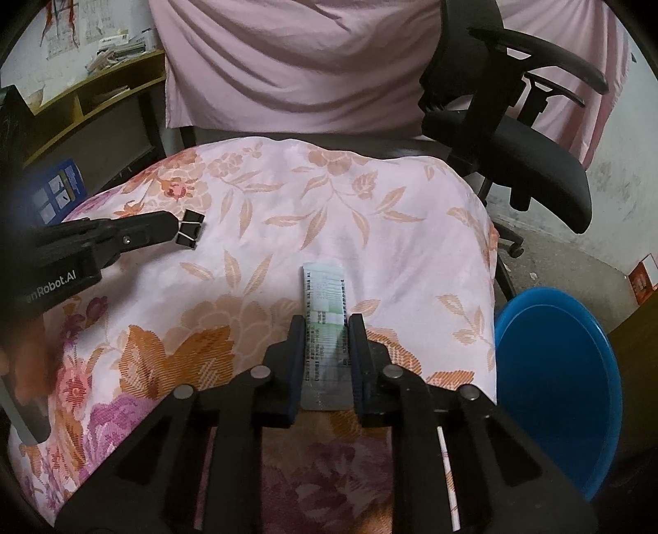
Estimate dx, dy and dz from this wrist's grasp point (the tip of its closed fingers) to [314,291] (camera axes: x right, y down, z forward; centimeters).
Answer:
(-0.6, -2.1, 0.1)

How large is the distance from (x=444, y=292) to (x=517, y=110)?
92.9 centimetres

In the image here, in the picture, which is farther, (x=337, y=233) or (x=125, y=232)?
(x=337, y=233)

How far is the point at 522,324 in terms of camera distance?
0.206m

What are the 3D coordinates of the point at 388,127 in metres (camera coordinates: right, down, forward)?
(0.234, -0.488, 0.807)

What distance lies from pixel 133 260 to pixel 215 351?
110 mm

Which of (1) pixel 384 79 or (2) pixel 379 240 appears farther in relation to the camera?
(1) pixel 384 79

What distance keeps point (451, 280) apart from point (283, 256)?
0.103m

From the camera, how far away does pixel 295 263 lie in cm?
15.5

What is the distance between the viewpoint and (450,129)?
1.307ft

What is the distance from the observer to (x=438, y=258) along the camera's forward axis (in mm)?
138

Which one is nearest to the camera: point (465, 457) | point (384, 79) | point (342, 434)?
point (465, 457)

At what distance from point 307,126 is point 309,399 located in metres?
0.973

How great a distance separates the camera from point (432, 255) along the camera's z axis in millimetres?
140

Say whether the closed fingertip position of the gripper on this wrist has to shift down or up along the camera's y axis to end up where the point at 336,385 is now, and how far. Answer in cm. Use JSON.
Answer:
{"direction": "down", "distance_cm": 1.8}

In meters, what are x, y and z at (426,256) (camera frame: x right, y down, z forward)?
(0.060, -0.003, 0.140)

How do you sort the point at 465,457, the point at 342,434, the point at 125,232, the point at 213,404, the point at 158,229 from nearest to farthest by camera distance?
the point at 465,457 < the point at 213,404 < the point at 342,434 < the point at 125,232 < the point at 158,229

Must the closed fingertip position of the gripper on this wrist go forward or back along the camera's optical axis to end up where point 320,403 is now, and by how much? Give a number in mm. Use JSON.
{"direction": "back", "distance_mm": 33}

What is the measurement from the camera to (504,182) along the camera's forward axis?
355mm

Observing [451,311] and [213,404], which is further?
[451,311]

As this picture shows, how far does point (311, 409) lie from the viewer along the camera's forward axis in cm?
9.4

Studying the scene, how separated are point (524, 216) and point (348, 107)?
3.167 ft

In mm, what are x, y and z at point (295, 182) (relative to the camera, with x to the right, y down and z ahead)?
(-23, -62, 190)

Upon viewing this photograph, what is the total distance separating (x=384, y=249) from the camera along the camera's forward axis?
0.148 m

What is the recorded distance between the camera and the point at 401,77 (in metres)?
0.651

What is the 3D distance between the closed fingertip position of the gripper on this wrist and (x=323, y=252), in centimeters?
5.1

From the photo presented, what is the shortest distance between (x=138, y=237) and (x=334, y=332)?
123mm
